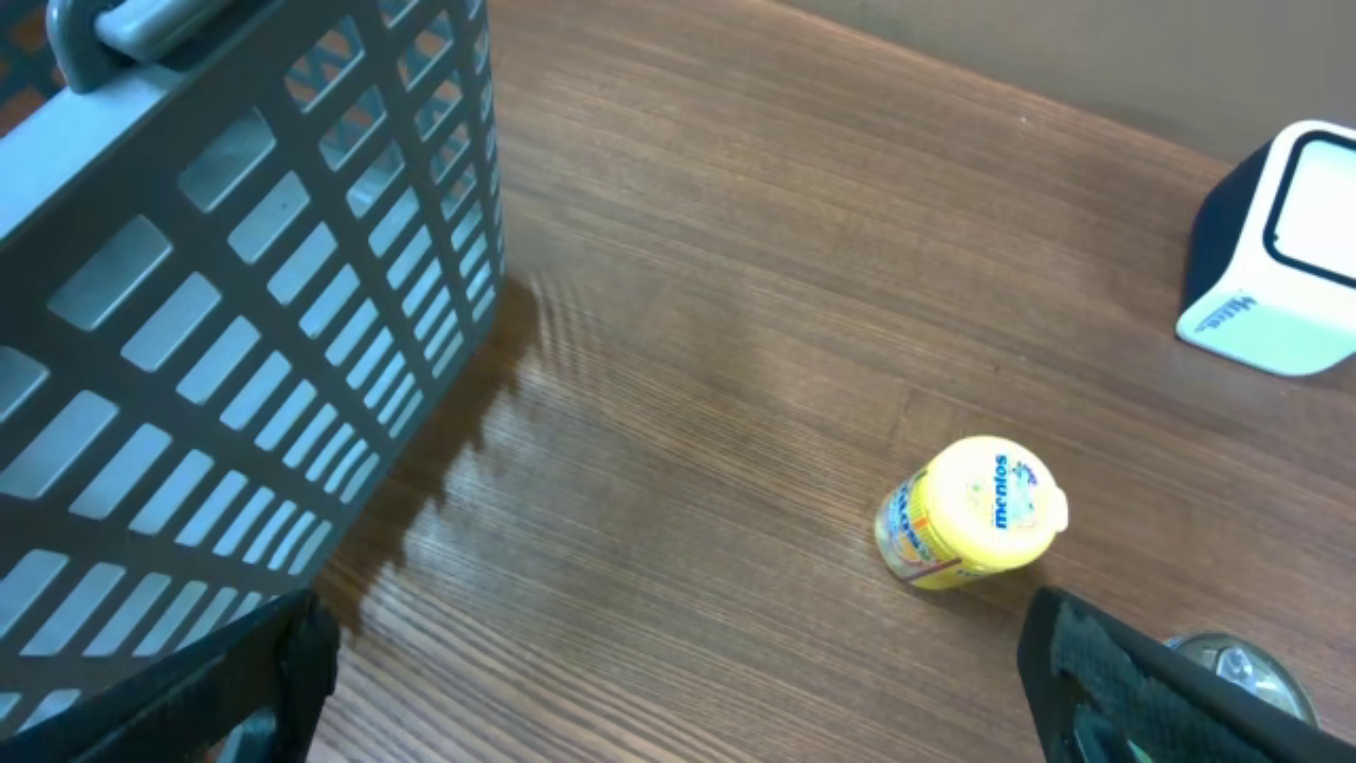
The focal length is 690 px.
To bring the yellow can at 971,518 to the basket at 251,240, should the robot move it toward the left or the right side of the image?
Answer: left
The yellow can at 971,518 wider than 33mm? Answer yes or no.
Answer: yes
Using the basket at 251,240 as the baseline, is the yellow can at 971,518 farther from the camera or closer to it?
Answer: farther
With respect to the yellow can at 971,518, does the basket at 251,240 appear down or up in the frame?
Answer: up
